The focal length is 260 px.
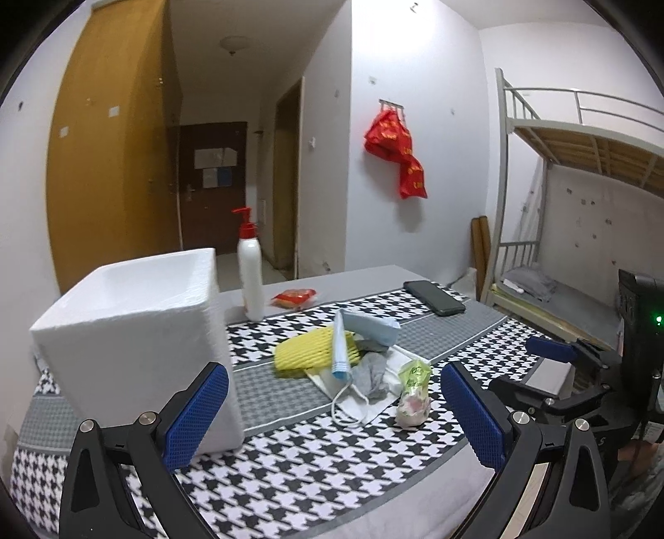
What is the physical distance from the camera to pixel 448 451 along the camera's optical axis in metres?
0.20

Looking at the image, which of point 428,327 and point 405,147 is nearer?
point 428,327

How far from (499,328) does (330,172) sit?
1461mm

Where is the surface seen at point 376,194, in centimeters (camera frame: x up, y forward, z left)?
(59.2, 151.6, -26.4)

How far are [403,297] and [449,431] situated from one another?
1.191ft

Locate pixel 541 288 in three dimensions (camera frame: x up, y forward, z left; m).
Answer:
(0.001, 1.252, -1.338)

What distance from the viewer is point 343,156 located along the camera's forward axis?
1401 mm

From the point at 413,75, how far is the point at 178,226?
3.40 meters

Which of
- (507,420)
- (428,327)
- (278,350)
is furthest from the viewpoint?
(428,327)

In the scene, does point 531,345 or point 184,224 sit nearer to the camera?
point 531,345

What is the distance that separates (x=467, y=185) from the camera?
1905mm

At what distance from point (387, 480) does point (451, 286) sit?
1.98 metres

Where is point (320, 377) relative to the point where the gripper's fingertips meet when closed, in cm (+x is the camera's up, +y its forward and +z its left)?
(-7.9, 18.3, 1.7)

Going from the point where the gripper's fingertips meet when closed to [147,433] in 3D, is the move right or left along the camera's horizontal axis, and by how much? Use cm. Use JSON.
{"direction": "left", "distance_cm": 5.8}

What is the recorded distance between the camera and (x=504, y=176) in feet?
3.58

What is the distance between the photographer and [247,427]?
0.768ft

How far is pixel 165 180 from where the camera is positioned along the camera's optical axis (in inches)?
82.40

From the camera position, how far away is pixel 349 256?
1.59 meters

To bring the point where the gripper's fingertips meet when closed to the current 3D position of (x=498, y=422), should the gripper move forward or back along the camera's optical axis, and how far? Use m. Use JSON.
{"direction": "back", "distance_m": 0.068}

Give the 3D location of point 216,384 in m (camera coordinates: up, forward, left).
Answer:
(-0.041, 0.096, 0.050)

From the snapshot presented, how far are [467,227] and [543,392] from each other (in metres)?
2.33

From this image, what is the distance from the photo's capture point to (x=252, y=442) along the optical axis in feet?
0.71

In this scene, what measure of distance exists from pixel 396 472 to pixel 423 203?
183.3cm

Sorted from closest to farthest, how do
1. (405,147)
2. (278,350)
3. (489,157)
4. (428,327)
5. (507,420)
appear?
(507,420), (278,350), (428,327), (405,147), (489,157)

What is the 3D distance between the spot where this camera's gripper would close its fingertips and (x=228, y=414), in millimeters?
134

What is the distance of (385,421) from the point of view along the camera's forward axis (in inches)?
9.91
